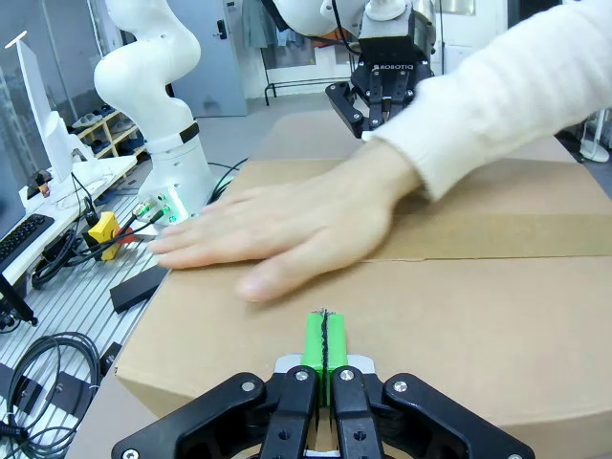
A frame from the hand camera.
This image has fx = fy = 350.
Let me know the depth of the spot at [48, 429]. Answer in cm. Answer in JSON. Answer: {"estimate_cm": 34.5}
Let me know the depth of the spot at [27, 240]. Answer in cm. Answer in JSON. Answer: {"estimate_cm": 65.2}
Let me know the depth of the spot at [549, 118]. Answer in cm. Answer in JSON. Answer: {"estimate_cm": 21.1}
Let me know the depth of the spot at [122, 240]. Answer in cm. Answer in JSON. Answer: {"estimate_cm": 66.9}
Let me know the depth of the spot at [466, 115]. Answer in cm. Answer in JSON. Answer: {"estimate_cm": 21.0}
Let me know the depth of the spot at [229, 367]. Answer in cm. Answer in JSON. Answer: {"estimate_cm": 15.9}
